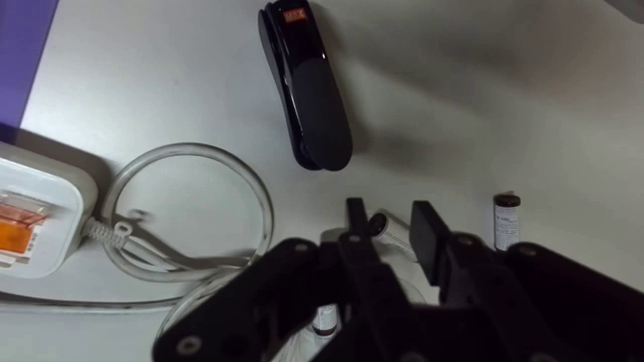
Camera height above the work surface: 0.313 metres
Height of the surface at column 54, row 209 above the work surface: 0.041 metres
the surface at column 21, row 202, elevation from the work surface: 0.041 metres
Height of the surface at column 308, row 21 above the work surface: 0.052 metres
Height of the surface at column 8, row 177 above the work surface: 0.041 metres
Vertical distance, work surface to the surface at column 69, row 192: 0.042 metres
